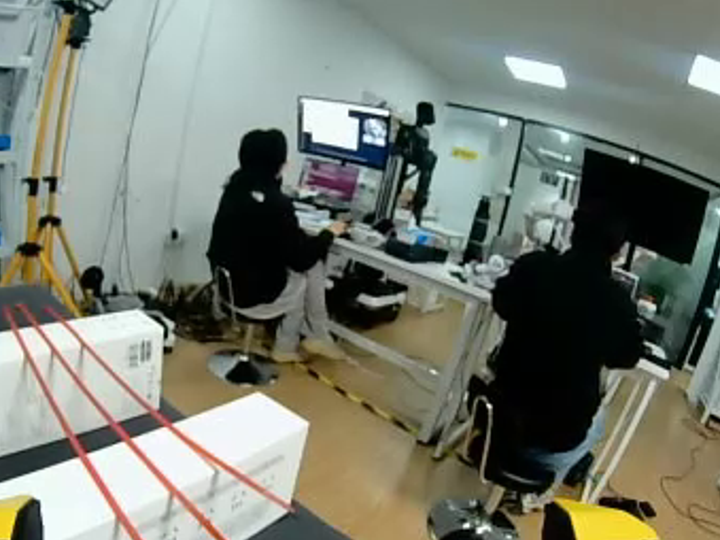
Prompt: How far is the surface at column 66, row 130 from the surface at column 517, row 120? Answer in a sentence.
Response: A string stretched from the surface at column 66, row 130 to the surface at column 517, row 120 would measure 5.31 metres.

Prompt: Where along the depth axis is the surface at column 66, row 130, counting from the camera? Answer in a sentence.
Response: In this image, the depth of the surface at column 66, row 130 is roughly 1.98 metres.

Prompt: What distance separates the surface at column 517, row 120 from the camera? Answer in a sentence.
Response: Seen from the camera, the surface at column 517, row 120 lies at a depth of 5.58 metres.

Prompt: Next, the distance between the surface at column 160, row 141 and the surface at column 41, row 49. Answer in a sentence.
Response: Between the surface at column 160, row 141 and the surface at column 41, row 49, the distance is 1.22 metres.

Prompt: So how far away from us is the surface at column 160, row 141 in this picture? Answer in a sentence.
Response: From the lens, the surface at column 160, row 141 is about 2.60 metres away.

